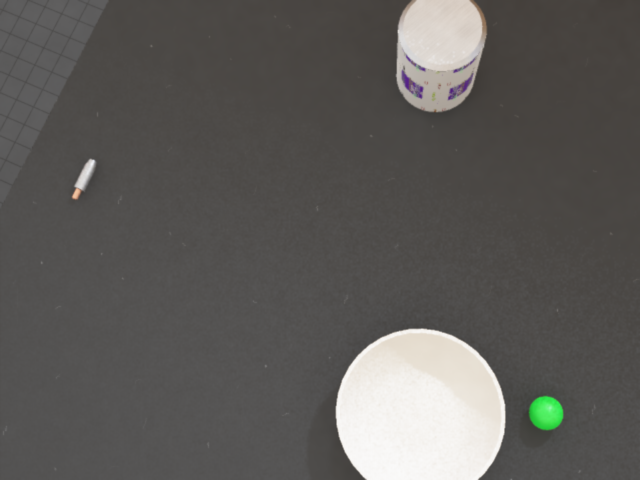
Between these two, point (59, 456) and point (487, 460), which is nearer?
point (487, 460)

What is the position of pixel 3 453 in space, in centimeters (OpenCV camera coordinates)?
(-29.4, 19.8, 76.9)

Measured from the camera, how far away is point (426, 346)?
0.735m

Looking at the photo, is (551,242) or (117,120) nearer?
(551,242)

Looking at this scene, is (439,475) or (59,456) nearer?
(439,475)

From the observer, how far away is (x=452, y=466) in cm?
72.0

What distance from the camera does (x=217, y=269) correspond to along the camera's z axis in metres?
0.786

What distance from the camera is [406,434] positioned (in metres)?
0.740

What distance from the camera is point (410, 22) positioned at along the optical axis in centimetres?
70.0

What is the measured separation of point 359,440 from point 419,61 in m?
0.330

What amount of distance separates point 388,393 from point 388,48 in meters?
0.333

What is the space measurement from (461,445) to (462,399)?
4.0 cm

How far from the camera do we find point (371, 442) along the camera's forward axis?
732 millimetres

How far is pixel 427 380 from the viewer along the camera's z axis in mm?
748

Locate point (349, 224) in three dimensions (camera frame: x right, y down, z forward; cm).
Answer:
(2.8, -1.5, 78.4)

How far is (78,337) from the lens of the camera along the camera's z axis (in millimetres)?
784

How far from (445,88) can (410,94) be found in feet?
0.160
